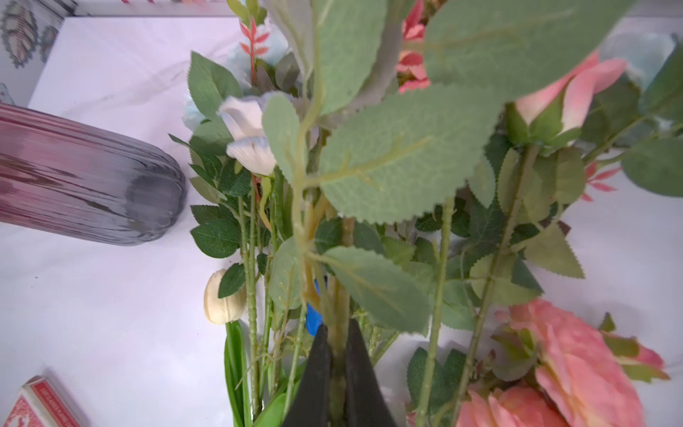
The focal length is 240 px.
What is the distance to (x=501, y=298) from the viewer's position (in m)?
0.152

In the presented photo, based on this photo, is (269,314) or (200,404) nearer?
(269,314)

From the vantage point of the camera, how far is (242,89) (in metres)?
0.180

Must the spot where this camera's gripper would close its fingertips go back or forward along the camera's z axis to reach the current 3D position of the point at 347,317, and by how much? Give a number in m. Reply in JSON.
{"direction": "back", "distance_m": 0.024}

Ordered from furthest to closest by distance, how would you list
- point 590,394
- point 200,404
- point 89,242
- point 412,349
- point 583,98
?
point 89,242
point 200,404
point 412,349
point 583,98
point 590,394

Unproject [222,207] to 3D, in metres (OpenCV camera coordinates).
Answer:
(-0.095, 0.003, 0.204)

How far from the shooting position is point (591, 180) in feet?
0.520

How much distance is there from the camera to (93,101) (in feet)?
1.090

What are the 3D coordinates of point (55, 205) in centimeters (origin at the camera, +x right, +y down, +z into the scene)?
(-20.1, 0.1, 17.2)

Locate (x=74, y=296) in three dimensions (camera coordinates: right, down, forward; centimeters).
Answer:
(-30.1, 10.1, 27.7)

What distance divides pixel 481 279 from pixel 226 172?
20.3cm

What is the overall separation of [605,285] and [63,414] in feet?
1.645

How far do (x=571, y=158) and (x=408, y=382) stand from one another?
0.596 ft

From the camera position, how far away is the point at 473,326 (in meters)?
0.164

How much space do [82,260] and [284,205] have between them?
0.946 feet

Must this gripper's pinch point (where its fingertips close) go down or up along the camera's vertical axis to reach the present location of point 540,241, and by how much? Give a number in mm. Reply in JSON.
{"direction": "up", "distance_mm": 29}

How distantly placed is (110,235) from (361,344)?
0.250 metres

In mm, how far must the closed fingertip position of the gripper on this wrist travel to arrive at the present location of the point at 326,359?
22

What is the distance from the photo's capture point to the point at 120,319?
0.258 meters

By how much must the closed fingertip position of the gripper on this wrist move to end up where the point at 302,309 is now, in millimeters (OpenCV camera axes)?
(-26, 27, 93)

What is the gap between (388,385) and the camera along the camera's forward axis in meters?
0.187

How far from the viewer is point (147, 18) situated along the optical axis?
34.4 centimetres

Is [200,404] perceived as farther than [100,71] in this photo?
No

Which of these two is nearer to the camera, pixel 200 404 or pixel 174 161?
pixel 200 404

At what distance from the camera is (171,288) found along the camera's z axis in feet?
0.826

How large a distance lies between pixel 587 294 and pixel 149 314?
0.389 meters

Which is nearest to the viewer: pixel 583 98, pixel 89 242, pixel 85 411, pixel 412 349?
pixel 583 98
